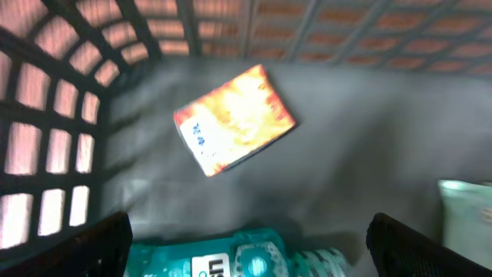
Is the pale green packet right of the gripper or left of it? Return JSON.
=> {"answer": "right"}
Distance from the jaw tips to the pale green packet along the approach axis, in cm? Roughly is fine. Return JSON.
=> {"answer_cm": 8}
